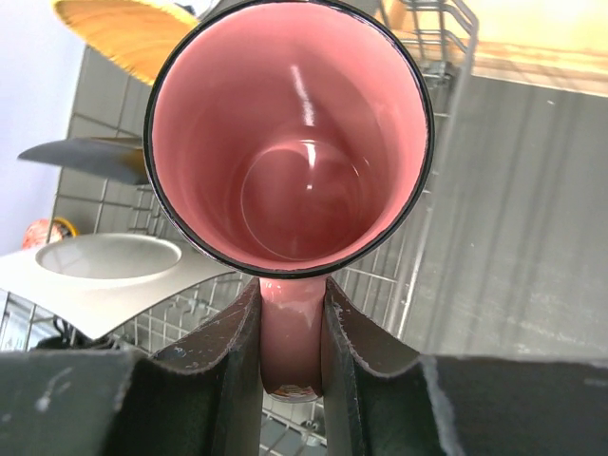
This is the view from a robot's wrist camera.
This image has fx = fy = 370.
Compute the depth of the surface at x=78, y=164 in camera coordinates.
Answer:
Approximately 37.2 centimeters.
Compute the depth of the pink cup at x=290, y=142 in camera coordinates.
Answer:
Approximately 16.6 centimeters.
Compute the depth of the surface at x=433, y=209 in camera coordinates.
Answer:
Approximately 44.3 centimeters.
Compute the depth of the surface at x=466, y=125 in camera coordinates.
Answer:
Approximately 43.6 centimeters.
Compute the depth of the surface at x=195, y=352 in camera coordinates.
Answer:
Approximately 7.5 centimeters.
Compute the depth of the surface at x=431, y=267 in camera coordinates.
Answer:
Approximately 44.3 centimeters.
